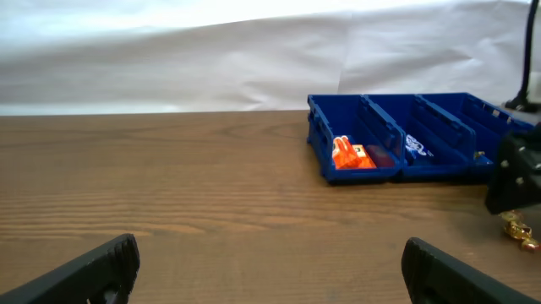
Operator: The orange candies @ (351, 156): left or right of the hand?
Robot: Aligning the TCP with the orange candies @ (351, 156) requires a shift to the right.
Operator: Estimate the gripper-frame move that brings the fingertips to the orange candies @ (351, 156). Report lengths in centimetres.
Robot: In the tool frame, the offset from the fingertips to the orange candies @ (351, 156) is 10.5 centimetres right, 10.5 centimetres down and 28.3 centimetres forward.
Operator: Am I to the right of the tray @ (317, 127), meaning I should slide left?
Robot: no
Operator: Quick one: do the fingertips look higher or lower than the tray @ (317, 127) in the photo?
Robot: In the photo, the fingertips appear lower than the tray @ (317, 127).
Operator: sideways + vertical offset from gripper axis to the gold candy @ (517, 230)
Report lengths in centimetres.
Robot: In the end effector's frame, pointing the fingers straight at the gold candy @ (517, 230) calls for a shift of 27.5 centimetres right and 14.2 centimetres down.
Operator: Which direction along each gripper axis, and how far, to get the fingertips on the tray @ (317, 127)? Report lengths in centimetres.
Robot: In gripper coordinates, the offset from the fingertips to the tray @ (317, 127) is 5.9 centimetres right, 7.8 centimetres down and 32.4 centimetres forward.
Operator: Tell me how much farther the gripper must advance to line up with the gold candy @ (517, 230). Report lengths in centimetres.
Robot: In the gripper's forward direction, the gap from the tips to the gold candy @ (517, 230) measures 18.4 centimetres.
